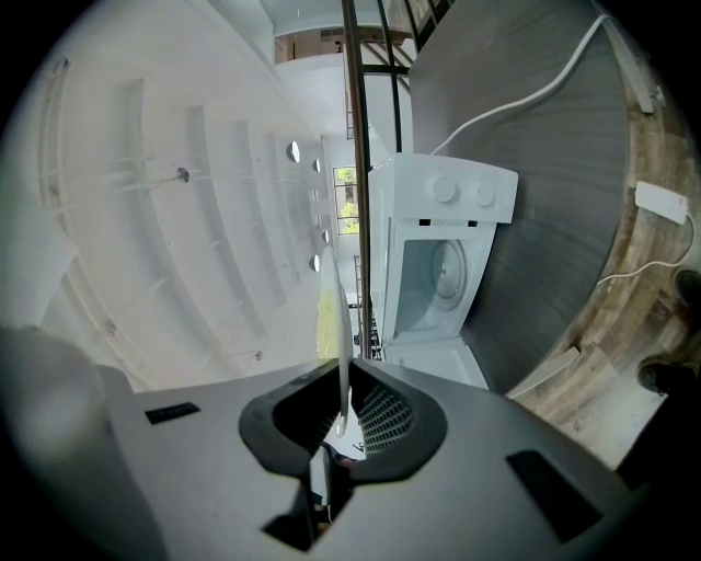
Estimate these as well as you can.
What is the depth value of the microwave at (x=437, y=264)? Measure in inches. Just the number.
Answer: 21.0
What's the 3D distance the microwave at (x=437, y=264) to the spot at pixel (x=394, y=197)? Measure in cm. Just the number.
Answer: 37.4
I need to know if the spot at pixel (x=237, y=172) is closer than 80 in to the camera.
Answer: Nope
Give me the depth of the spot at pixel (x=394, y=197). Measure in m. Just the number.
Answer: 0.247
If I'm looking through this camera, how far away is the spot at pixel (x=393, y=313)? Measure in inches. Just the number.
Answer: 16.1
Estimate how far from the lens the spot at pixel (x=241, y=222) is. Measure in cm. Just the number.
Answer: 368.8
